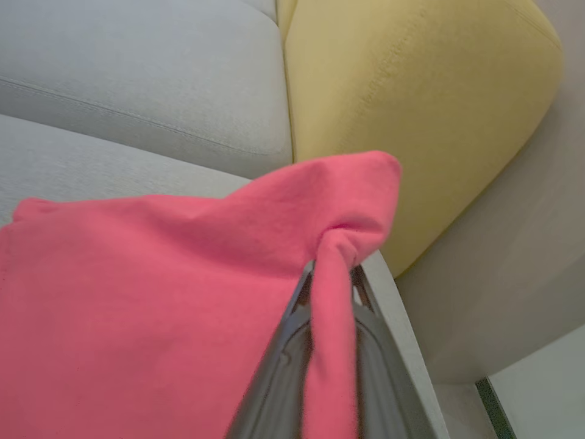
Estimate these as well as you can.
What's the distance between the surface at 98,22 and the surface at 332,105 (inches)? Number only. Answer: 17.1
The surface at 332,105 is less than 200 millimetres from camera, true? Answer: No
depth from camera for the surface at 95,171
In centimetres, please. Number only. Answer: 29.4
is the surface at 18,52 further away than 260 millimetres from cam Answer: Yes
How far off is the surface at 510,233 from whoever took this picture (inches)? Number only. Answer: 17.5
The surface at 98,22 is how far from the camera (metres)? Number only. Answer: 0.561
